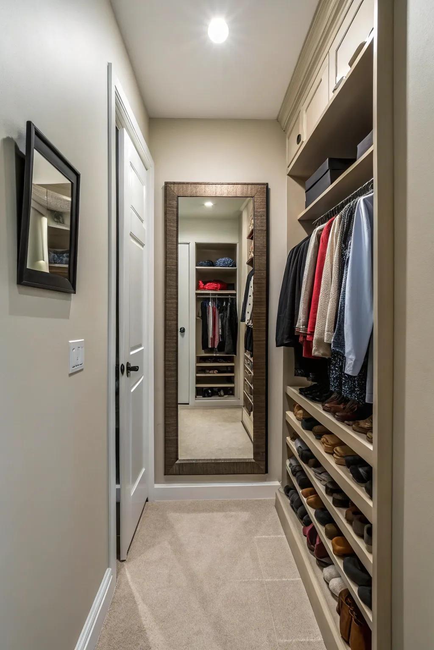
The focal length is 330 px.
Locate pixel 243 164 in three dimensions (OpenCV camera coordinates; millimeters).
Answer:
(190, -1130, 2346)

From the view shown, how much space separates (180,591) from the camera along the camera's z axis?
1.54 meters

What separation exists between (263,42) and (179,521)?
2757 millimetres

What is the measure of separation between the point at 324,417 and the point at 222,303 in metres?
1.14

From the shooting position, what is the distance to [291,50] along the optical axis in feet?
5.81

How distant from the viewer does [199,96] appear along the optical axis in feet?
6.96

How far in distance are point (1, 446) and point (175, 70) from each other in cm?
209

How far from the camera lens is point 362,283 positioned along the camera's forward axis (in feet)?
3.63

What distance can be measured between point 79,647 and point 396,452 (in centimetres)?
125

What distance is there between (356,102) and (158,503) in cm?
256

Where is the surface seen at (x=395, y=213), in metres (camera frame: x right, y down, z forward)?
(0.54, -0.34, 1.00)

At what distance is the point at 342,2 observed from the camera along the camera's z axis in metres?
1.37

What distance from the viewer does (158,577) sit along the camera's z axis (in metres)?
1.63

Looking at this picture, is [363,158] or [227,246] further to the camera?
[227,246]

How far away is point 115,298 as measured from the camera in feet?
5.50

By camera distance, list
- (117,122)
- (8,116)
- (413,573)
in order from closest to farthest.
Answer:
(8,116) → (413,573) → (117,122)

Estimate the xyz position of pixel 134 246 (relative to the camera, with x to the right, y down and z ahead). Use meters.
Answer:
(-0.49, -0.46, 1.96)

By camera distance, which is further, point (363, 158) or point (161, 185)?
point (161, 185)

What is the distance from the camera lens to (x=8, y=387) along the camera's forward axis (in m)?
0.76

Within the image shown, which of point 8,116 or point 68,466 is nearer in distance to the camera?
point 8,116

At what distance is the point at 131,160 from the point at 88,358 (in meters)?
1.19

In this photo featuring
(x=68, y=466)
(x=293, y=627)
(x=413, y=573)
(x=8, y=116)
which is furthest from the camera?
(x=293, y=627)

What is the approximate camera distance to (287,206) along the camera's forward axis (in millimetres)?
2303
